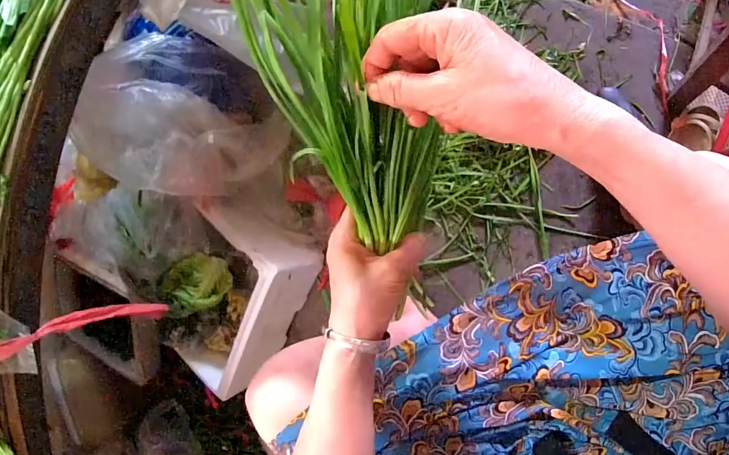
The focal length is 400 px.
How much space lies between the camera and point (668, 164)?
0.503ft

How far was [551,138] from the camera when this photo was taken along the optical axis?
17.7 centimetres

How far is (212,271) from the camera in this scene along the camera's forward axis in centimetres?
78.1

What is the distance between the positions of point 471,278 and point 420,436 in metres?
0.42

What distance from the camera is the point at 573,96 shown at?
167 mm

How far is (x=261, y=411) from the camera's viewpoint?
0.38 metres

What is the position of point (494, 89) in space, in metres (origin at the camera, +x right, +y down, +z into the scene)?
(0.062, -0.069, 0.178)

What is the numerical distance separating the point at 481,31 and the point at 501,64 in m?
0.02

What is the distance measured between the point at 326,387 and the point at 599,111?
28.6cm

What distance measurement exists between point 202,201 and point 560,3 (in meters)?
0.82

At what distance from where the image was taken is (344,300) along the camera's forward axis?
308 mm

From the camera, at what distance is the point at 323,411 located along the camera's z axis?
1.028 feet

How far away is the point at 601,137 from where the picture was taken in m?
0.16

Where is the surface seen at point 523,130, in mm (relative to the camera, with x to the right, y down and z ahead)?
(78, -50, 181)

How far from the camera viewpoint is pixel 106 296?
1352mm

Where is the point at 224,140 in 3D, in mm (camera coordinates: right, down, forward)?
(-261, -160, 686)
